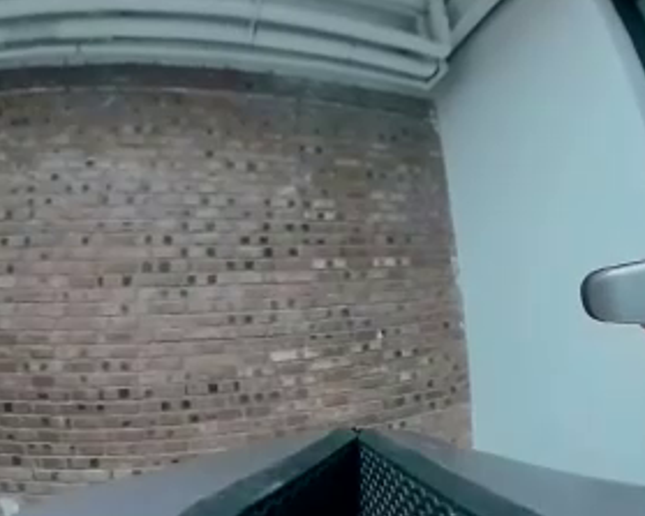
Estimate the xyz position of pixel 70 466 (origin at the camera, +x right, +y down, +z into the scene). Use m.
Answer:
(-1.023, 0.826, 1.123)

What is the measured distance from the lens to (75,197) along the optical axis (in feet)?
4.299

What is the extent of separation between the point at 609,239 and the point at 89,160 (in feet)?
6.761

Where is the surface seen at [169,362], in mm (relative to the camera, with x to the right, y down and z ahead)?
(-618, 417, 1327)

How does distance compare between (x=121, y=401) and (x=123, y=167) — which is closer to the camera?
(x=121, y=401)

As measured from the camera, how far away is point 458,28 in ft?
4.975

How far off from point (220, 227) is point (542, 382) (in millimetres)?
1520

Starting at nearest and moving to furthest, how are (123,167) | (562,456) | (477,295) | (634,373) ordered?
(634,373) < (562,456) < (123,167) < (477,295)

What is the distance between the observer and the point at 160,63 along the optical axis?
151.6cm

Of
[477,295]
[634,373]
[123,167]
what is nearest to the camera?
[634,373]

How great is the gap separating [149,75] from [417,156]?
56.92 inches

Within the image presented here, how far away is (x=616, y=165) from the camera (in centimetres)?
93.4

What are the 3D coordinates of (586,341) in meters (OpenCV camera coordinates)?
(0.963, 0.308, 1.062)

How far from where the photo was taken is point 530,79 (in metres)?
1.255

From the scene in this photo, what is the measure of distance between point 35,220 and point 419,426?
1.972 meters

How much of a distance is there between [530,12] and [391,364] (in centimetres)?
174.7

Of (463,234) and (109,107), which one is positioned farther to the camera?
(463,234)

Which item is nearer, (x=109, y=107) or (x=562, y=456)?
(x=562, y=456)

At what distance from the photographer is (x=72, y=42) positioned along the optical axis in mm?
1234

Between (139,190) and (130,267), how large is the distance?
12.88 inches

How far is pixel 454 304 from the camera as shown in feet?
5.780

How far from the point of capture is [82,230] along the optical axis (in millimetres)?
1301

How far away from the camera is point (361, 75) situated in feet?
5.503
